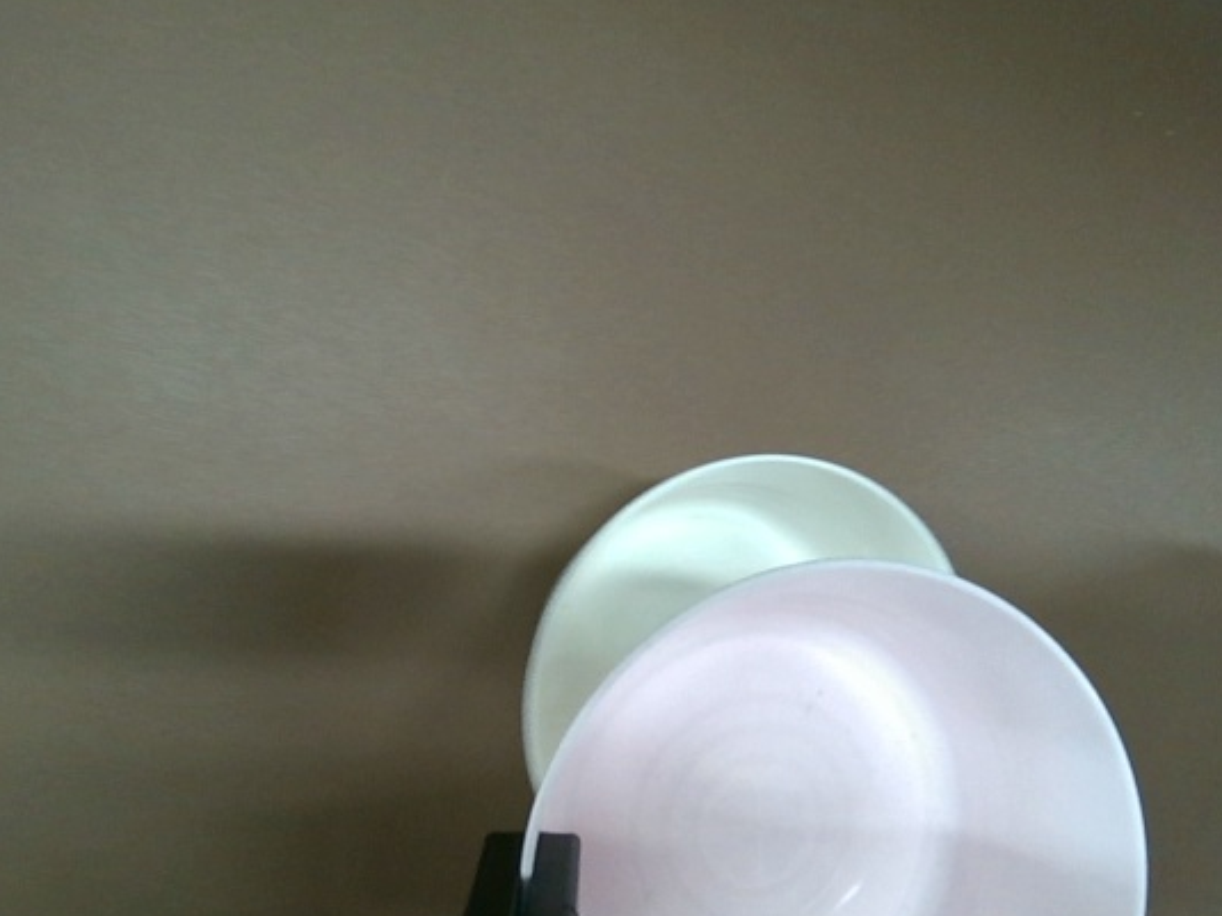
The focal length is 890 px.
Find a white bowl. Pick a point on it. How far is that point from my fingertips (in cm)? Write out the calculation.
Where the fingertips would meet: pixel (529, 886), depth: about 16.4 cm
White bowl: pixel (855, 782), depth: about 19.5 cm
Forward = object depth - fingertip depth = 19.5 - 16.4 = 3.1 cm
Right of the fingertips: about 7.0 cm
Down from the fingertips: about -1.1 cm
Straight-line distance = sqrt(forward^2 + right^2 + down^2) = sqrt(3.1^2 + 7.0^2 + (-1.1)^2) = 7.7 cm
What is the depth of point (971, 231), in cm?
27.4
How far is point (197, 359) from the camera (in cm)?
21.7
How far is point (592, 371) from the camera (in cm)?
24.5
